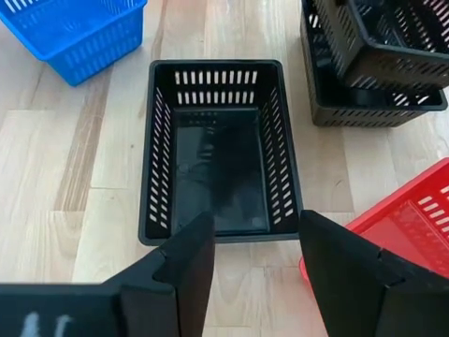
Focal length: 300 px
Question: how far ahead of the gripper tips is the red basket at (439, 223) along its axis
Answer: 126 millimetres in the pointing direction.

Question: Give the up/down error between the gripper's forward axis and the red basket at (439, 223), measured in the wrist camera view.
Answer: Estimate: 74 millimetres down.

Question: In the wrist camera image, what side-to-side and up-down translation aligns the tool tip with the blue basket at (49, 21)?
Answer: Roughly 210 millimetres left and 93 millimetres up.

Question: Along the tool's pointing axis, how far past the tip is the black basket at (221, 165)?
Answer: Around 164 millimetres to go.

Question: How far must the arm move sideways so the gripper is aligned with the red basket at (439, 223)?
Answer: Estimate: 166 millimetres right.

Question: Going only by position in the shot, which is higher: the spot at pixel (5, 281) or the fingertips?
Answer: The fingertips are higher in the shot.

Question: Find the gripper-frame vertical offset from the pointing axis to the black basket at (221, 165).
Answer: Shift 36 millimetres down.

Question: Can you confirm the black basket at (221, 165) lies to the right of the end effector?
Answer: no

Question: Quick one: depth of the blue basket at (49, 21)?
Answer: Roughly 333 millimetres.

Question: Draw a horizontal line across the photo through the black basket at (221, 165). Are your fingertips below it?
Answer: Yes.

